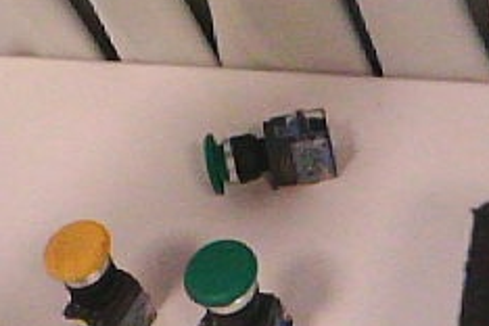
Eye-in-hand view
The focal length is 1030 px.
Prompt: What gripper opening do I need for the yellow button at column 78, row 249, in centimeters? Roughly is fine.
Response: ~4 centimeters

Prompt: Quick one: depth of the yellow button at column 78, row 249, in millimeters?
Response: ~545 millimeters

